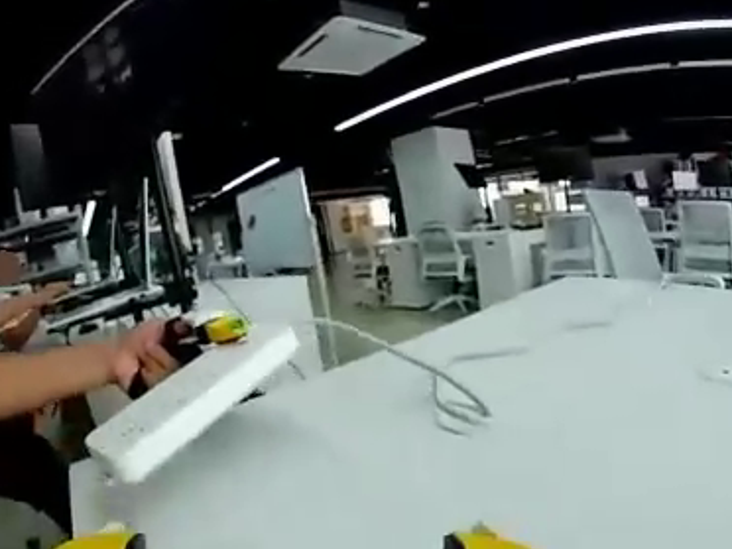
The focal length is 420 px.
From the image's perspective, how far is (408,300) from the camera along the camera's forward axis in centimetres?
452.9

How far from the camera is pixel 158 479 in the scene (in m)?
0.30

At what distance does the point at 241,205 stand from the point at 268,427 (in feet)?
9.44

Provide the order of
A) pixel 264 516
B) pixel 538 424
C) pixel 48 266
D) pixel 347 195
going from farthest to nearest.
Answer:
pixel 347 195 > pixel 48 266 > pixel 538 424 > pixel 264 516

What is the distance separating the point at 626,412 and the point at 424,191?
6.15 metres

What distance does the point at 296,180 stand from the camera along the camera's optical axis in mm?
2402

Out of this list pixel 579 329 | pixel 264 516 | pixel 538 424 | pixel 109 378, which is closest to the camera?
pixel 264 516

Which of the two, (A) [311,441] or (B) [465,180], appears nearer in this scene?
(A) [311,441]

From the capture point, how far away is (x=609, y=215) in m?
1.23

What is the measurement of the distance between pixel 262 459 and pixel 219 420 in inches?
4.77

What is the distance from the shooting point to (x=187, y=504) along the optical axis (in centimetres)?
26.4

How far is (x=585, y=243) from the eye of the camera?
3.00 meters

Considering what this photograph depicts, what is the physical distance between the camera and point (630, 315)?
634mm

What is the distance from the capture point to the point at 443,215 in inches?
250.36

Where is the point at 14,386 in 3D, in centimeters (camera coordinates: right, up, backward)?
(-43.2, -12.2, -36.5)

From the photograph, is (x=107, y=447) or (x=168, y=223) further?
(x=168, y=223)

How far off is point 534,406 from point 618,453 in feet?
0.38

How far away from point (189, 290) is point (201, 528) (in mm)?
821

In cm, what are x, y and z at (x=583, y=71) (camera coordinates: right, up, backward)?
(274.6, 258.7, -418.5)

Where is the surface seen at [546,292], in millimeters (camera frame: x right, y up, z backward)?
(414, -25, -891)

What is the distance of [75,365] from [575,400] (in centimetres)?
58.4

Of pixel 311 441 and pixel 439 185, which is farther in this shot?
pixel 439 185

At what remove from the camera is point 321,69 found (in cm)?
343.6
